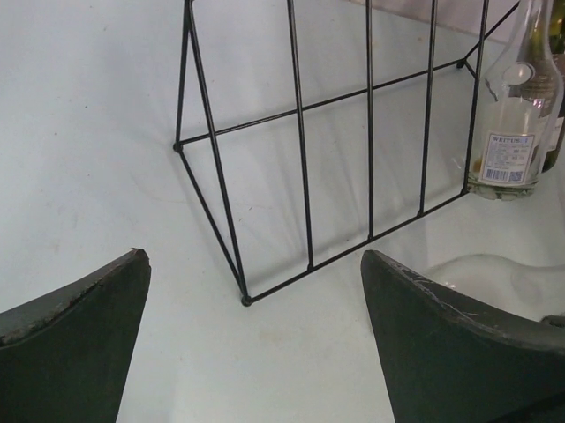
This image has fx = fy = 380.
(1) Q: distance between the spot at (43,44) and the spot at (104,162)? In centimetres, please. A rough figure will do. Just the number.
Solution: 17
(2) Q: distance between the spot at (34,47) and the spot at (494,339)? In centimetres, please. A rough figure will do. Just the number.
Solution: 54
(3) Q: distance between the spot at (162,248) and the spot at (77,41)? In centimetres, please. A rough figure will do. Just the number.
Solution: 28
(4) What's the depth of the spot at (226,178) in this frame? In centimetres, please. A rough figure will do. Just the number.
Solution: 44
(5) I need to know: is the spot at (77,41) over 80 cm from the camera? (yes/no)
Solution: No.
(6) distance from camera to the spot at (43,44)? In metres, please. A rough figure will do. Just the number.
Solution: 0.43
